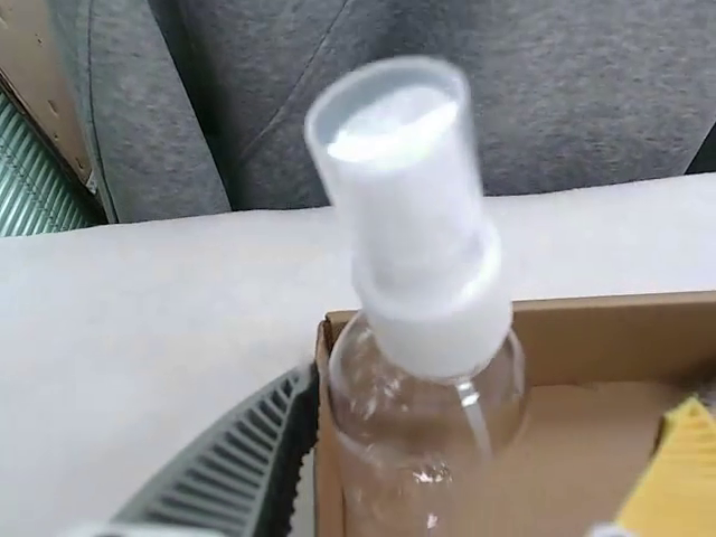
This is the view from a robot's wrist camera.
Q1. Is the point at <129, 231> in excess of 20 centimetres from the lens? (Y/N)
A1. Y

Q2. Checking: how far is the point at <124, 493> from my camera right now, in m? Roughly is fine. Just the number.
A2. 0.18

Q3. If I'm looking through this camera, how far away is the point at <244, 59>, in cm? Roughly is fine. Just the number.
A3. 24

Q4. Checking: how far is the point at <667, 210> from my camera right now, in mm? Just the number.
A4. 239

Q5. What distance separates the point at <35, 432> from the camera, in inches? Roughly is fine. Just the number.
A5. 8

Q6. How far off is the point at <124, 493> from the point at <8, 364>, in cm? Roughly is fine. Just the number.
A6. 8

